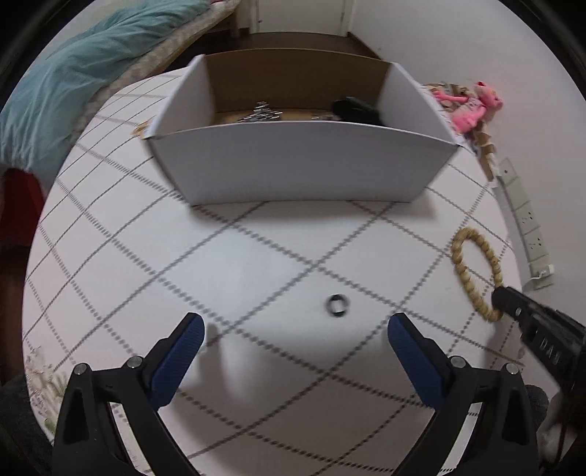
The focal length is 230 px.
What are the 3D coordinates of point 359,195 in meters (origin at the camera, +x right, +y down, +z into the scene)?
(0.047, -0.039, 0.155)

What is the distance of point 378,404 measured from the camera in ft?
0.363

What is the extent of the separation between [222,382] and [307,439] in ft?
0.209

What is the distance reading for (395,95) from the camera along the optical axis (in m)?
0.150

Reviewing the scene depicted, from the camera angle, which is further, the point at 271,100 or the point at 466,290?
the point at 271,100

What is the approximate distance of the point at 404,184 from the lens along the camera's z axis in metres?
0.141

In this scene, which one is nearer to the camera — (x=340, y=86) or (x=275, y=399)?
(x=275, y=399)

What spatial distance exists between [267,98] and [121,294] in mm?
211

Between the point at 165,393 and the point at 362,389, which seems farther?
the point at 362,389

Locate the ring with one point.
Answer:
[338,305]

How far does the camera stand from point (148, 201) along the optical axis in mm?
151

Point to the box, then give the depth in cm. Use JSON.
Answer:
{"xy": [300, 161], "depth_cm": 11.8}

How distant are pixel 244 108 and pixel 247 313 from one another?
189 mm

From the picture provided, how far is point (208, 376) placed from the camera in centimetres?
11.2

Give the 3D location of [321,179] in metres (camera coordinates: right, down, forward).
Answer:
(0.017, -0.043, 0.136)

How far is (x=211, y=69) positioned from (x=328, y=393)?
0.264 meters

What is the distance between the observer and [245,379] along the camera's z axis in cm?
11.4

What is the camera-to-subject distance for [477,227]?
163mm

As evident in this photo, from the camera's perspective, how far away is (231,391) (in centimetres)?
11.0
